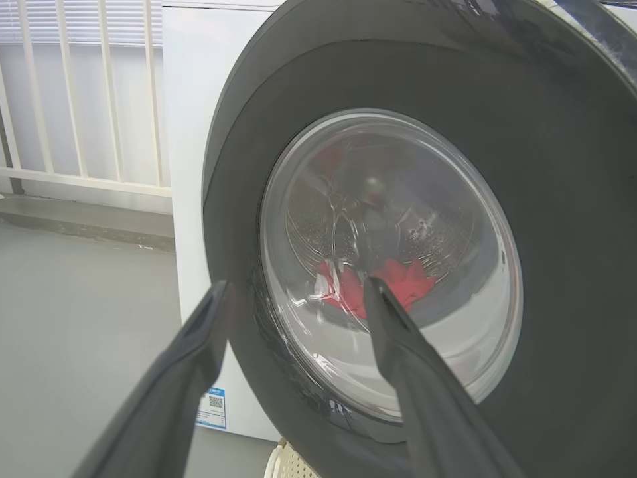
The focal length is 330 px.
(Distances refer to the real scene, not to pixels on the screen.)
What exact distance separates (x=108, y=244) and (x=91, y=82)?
2.230 feet

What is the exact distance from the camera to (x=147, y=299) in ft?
3.506

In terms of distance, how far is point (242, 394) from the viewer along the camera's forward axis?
57.0cm

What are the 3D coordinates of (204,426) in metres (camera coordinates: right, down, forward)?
(-0.230, 0.380, 0.622)

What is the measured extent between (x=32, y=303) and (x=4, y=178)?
0.999 m

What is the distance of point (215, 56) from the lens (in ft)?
1.288

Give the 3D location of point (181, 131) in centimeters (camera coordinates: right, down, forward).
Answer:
(-18.0, -14.1, 42.3)

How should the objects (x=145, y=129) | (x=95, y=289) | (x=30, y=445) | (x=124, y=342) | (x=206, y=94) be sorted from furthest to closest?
(x=145, y=129)
(x=95, y=289)
(x=124, y=342)
(x=30, y=445)
(x=206, y=94)

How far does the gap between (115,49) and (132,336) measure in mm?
1085

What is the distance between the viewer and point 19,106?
4.435 feet

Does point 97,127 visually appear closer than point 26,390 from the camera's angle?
No

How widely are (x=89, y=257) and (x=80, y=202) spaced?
1.562 feet

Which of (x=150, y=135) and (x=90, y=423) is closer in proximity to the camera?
(x=90, y=423)

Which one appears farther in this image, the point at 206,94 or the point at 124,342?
the point at 124,342

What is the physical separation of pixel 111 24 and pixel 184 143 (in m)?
1.169

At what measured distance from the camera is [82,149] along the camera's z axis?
139.5 centimetres

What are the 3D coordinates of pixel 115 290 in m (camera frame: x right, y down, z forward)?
(-0.718, 0.183, 1.105)

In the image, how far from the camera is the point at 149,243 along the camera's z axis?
1.420 meters

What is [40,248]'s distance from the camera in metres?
1.340

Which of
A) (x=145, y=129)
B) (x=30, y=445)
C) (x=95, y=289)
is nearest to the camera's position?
(x=30, y=445)

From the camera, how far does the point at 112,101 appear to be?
129.5 centimetres

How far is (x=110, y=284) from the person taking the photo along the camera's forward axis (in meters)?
1.134

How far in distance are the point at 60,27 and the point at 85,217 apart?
0.775m
